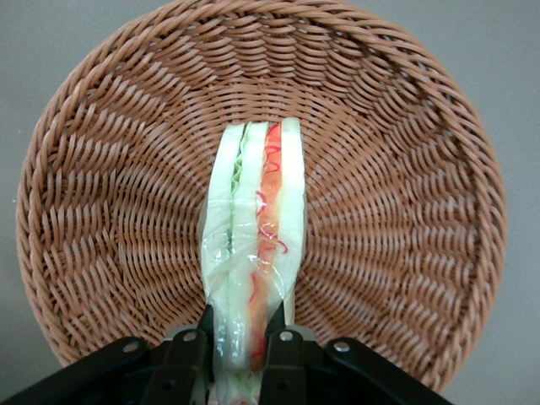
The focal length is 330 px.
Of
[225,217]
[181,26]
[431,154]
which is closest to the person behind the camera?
[225,217]

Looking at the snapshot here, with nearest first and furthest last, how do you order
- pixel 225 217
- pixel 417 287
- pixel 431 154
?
pixel 225 217 < pixel 431 154 < pixel 417 287

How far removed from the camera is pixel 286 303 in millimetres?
144

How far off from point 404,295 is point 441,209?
0.224 feet

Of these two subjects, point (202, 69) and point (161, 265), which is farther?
point (161, 265)

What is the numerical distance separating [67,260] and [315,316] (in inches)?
6.97

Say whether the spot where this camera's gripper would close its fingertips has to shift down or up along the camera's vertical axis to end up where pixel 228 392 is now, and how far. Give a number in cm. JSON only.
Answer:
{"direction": "down", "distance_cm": 2.1}

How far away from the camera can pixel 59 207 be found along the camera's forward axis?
0.208 metres

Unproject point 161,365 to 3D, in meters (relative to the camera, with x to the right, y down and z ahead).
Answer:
(-0.034, 0.048, 0.099)

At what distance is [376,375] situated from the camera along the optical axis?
3.76 inches

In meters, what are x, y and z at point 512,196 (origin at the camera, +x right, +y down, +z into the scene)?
(0.180, -0.008, 0.244)

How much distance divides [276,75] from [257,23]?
1.60 inches

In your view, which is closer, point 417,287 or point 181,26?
point 181,26

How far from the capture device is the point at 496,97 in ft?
0.770

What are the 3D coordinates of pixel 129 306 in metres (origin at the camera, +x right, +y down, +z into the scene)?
(-0.107, 0.075, 0.243)

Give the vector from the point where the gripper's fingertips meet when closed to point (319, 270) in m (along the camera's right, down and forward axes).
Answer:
(0.046, -0.006, 0.075)

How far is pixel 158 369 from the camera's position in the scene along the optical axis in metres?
0.093

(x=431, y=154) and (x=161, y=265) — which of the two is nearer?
(x=431, y=154)

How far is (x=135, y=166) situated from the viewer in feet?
0.766

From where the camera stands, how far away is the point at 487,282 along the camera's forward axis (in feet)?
0.634

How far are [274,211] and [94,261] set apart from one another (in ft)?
0.504

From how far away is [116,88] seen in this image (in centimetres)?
19.5

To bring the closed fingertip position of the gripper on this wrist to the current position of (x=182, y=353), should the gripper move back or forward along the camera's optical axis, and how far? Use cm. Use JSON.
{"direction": "back", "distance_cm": 5.6}

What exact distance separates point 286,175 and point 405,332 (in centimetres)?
14.6

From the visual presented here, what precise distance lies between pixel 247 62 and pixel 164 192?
0.106 metres

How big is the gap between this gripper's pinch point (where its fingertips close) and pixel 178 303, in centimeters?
10.1

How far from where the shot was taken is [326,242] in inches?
9.28
